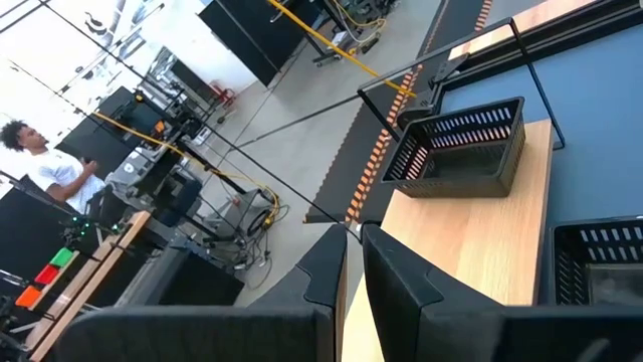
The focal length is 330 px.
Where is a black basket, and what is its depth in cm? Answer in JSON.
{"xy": [456, 156], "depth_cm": 43.5}
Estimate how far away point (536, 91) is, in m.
0.474
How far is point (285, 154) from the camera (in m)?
3.360
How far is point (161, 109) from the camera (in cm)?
234.9
